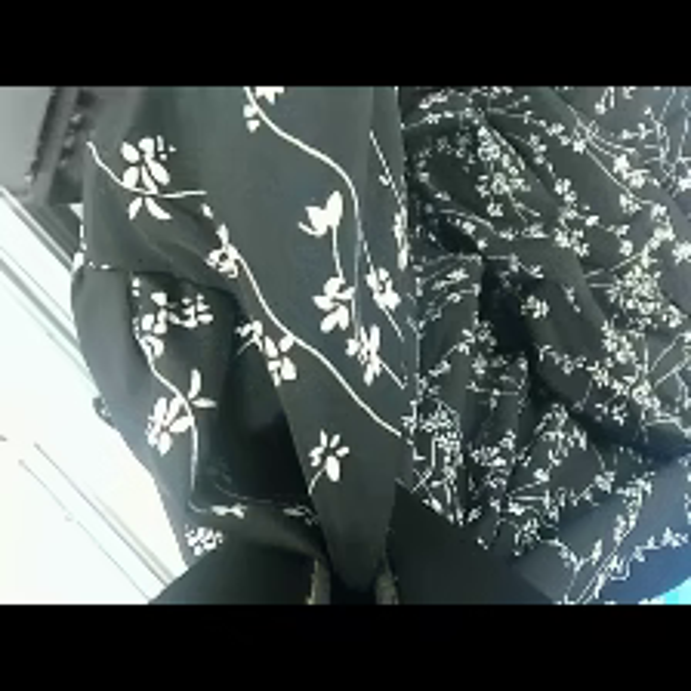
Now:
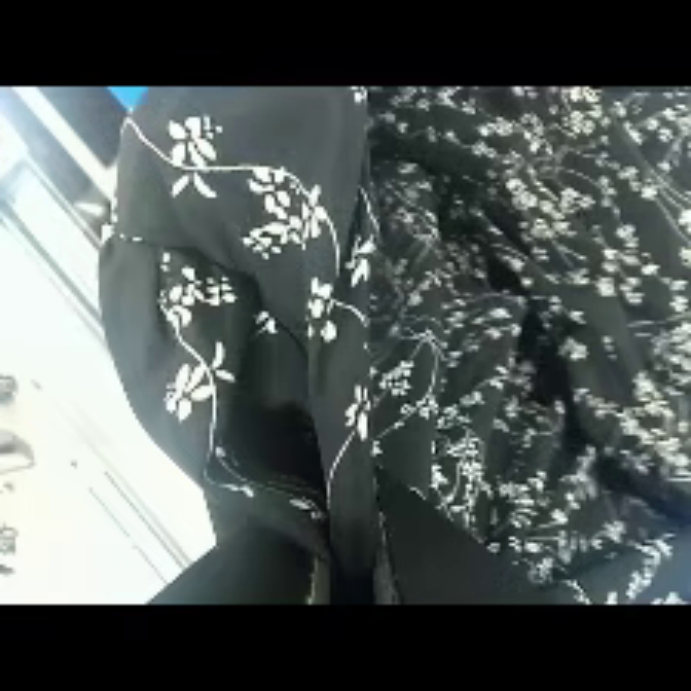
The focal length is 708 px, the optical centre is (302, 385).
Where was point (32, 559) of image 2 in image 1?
out of view
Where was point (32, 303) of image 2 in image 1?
out of view
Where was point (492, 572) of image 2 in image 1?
on the gripper
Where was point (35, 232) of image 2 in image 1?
out of view
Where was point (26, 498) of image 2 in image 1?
out of view
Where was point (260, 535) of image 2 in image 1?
on the gripper
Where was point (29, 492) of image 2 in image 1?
out of view
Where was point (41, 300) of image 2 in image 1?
out of view
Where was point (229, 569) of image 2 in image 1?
on the gripper
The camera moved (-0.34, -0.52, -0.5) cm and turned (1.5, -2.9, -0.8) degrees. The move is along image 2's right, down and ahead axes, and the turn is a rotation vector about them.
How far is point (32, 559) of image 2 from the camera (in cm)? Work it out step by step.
Same point in image 1: out of view, so can't triangulate
Depth: about 47.9 cm
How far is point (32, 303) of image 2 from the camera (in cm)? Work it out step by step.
Same point in image 1: out of view, so can't triangulate
Depth: about 48.1 cm
